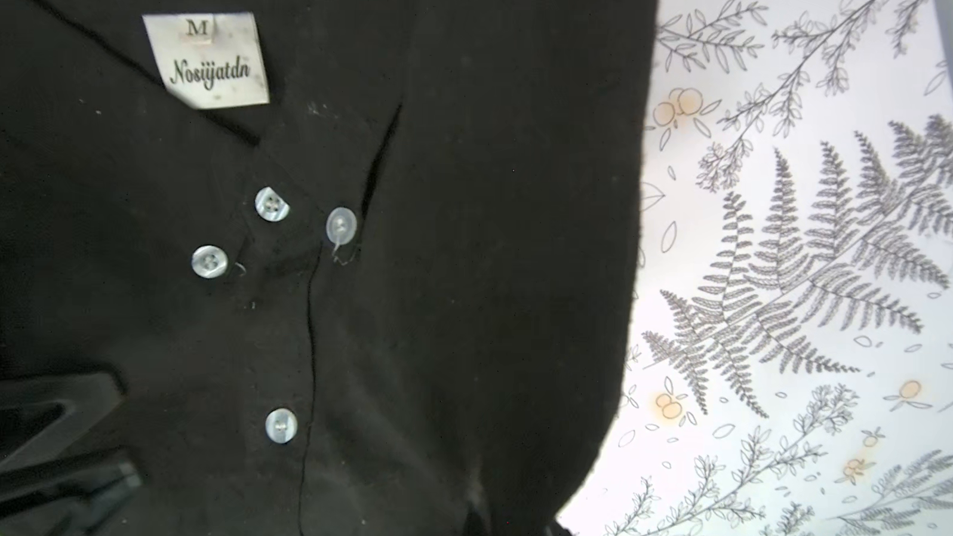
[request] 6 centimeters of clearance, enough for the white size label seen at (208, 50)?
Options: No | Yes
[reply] Yes
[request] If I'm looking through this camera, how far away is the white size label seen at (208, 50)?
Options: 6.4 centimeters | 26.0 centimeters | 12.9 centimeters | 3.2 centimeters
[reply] 12.9 centimeters
